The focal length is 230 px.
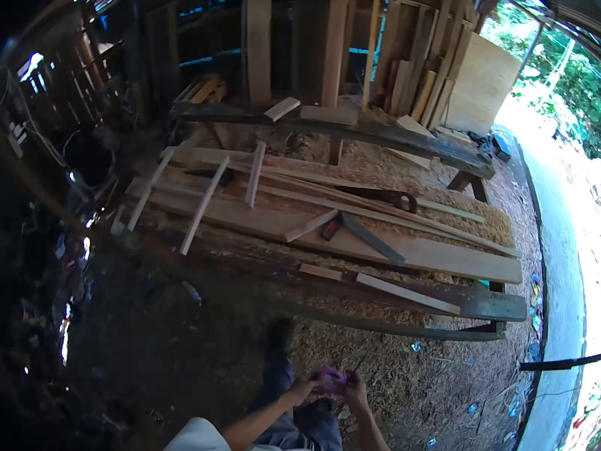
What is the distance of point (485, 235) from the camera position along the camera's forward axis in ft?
2.68

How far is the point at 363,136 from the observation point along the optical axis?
1256 millimetres

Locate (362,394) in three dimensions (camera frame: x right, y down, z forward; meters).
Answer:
(0.142, 0.412, 0.438)

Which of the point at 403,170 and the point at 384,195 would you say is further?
the point at 403,170

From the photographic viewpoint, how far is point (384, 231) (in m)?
0.85

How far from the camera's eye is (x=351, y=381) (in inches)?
20.57

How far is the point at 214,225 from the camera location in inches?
35.63

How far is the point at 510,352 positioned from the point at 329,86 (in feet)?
8.40

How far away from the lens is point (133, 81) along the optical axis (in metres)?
2.02

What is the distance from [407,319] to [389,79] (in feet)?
6.67

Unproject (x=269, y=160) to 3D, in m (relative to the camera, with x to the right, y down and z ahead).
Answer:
(-0.150, -0.301, 1.049)

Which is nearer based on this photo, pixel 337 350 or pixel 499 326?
pixel 499 326

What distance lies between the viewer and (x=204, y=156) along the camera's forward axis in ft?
3.42

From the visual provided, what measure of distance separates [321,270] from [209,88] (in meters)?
2.14

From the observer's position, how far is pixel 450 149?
1096 mm

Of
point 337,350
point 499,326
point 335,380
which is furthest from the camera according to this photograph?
point 337,350

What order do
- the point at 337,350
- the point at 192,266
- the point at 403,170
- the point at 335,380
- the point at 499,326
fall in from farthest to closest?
1. the point at 403,170
2. the point at 192,266
3. the point at 337,350
4. the point at 499,326
5. the point at 335,380

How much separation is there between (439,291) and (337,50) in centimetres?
185.8

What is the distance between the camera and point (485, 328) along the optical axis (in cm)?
70.1

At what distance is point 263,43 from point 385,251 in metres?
1.90

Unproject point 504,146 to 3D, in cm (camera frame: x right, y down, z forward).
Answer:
(258.7, -103.4, 197.6)

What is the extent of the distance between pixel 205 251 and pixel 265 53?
174.5 cm
